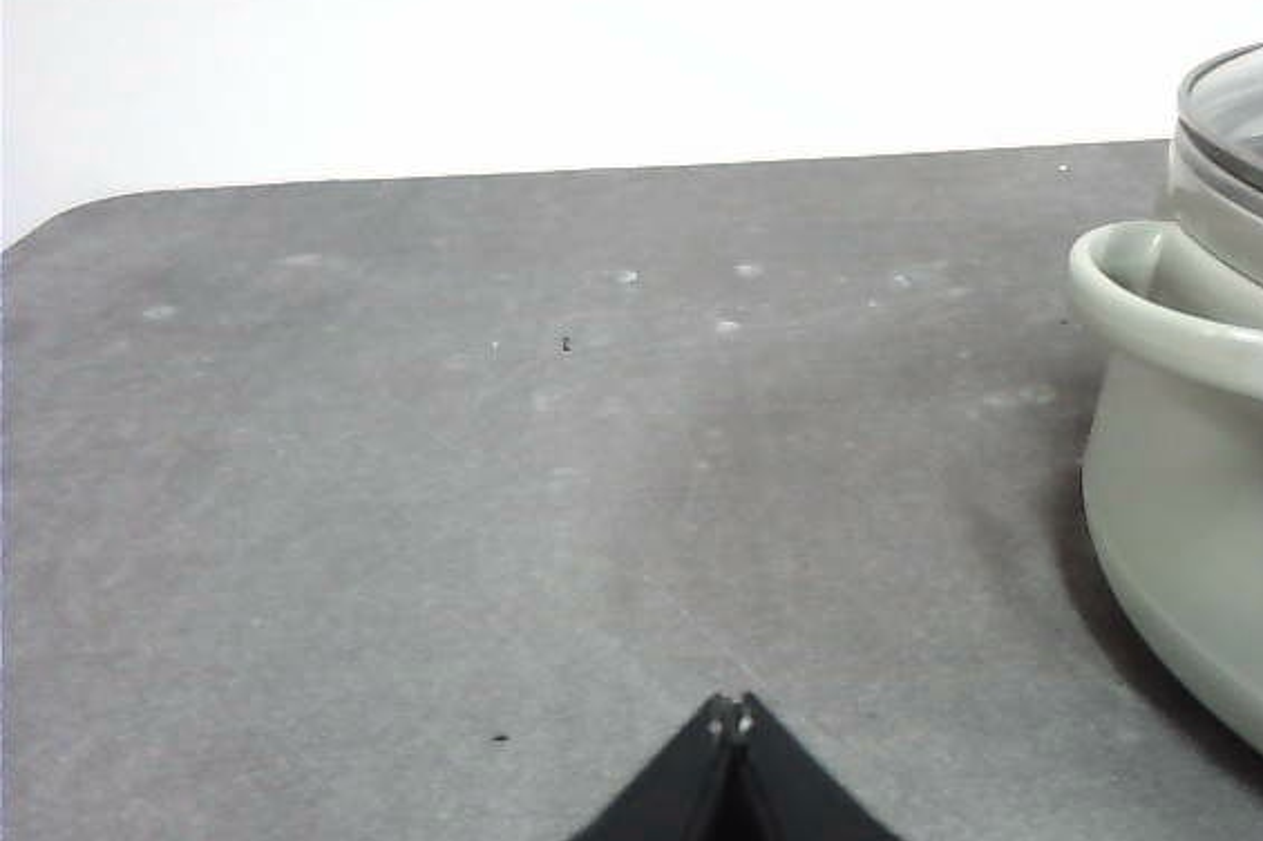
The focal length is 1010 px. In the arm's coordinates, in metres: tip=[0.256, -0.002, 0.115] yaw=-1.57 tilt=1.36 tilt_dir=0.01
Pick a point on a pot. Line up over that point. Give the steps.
Pot: at (1259, 459)
Spot straight below the gripper: below the picture
Gap right in the picture ~ 0.107 m
Gap up in the picture ~ 0.086 m
Picture right, in the arm's axes = (cos(yaw), sin(yaw)) = (cos(-1.57), sin(-1.57)) = (0.001, -1.000)
Picture up, in the arm's axes = (-sin(yaw), cos(yaw)) = (1.000, 0.001)
Move = gap right * picture right + gap up * picture up = 0.107 * (0.001, -1.000) + 0.086 * (1.000, 0.001) = (0.086, -0.107) m
Target = tip + move = (0.256, -0.002) + (0.086, -0.107) = (0.342, -0.109) m
Length of the move = sqrt(0.086**2 + (-0.107)**2) = 0.137 m
Lined up already (within 0.02 m)? 0.137 >= 0.02, so no
